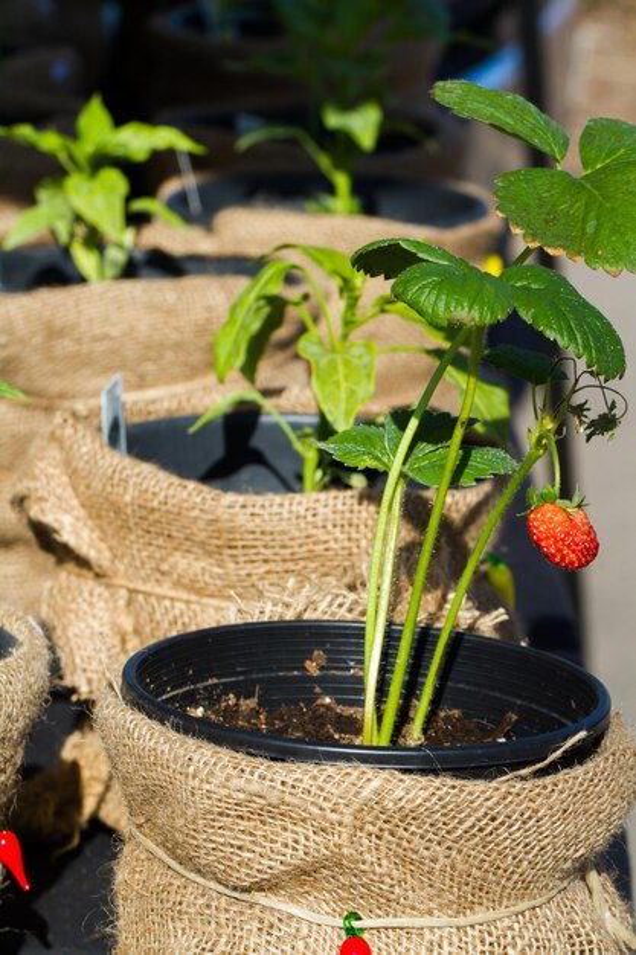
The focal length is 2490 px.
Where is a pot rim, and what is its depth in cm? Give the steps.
Pixel: (379, 752)
Endpoints: (122, 693), (603, 729)
Apparent size = sqrt((603 - 122)**2 + (729 - 693)**2) = 482 px
Physical size ~ 16.5 cm
Distance from the camera = focal length * physical size / apparent size = 2490 * 16.5 / 482 = 85.2 cm
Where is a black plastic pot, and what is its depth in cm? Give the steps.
Pixel: (287, 681)
Endpoints: (127, 672), (607, 713)
Apparent size = sqrt((607 - 127)**2 + (713 - 672)**2) = 482 px
Physical size ~ 18.5 cm
Distance from the camera = focal length * physical size / apparent size = 2490 * 18.5 / 482 = 95.6 cm
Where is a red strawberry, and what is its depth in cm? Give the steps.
Pixel: (563, 533)
Endpoints: (537, 505), (589, 562)
Apparent size = sqrt((589 - 537)**2 + (562 - 505)**2) = 77 px
Physical size ~ 2.7 cm
Distance from the camera = focal length * physical size / apparent size = 2490 * 2.7 / 77 = 87.3 cm
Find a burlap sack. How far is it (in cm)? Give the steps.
Pixel: (200, 548)
Endpoints: (40, 539), (470, 539)
Apparent size = 470 - 40 = 430 px
Physical size ~ 18.8 cm
Distance from the camera = focal length * physical size / apparent size = 2490 * 18.8 / 430 = 108.9 cm
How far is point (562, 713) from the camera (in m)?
0.940
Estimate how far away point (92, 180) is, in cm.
146.8
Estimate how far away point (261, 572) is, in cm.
107.1
